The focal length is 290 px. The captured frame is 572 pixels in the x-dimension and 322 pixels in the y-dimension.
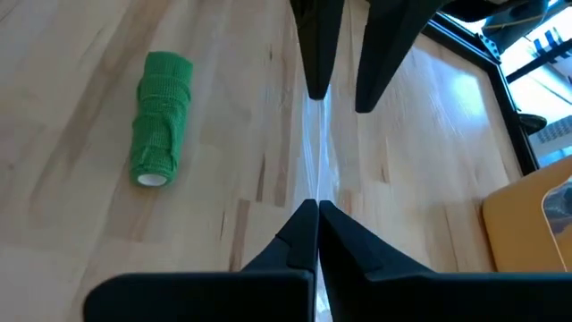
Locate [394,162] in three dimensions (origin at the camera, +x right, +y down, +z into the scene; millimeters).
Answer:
(124, 1, 350)

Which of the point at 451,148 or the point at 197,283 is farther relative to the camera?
the point at 451,148

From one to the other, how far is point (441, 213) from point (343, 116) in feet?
0.548

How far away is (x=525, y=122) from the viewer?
1.750 feet

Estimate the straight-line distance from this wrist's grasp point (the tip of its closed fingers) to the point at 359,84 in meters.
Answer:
0.066

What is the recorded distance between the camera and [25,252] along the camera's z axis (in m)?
0.167

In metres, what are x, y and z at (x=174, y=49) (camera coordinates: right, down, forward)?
(-0.111, -0.106, 0.273)

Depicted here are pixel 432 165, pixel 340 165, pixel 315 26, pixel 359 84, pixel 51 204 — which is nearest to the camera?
pixel 315 26

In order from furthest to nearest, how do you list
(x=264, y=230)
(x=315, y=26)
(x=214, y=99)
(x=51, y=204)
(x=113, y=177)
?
(x=214, y=99), (x=264, y=230), (x=113, y=177), (x=51, y=204), (x=315, y=26)

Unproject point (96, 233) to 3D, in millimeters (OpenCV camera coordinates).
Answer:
(-128, 46, 187)

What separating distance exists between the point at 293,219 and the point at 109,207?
0.167m

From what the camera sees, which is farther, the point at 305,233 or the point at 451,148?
the point at 451,148

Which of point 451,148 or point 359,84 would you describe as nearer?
point 359,84

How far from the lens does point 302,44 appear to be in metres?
0.128

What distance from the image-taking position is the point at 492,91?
569 mm

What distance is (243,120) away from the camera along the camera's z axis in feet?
0.906

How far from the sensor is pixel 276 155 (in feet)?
0.908

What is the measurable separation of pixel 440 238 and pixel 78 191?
13.79 inches

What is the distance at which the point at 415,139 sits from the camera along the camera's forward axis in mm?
389

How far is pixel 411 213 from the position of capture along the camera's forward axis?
1.072 feet

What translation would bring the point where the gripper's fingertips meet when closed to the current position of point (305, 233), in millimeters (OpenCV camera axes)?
(-7, 0, -33)

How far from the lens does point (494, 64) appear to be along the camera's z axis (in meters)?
0.591

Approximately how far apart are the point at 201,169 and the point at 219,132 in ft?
0.131

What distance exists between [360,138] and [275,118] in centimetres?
10.9

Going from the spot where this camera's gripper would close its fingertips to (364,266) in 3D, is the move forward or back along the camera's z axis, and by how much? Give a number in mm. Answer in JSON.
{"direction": "back", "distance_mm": 49}

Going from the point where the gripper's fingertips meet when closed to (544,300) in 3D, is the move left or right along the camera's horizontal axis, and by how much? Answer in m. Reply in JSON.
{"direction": "right", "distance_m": 0.021}

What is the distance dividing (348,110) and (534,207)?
234 millimetres
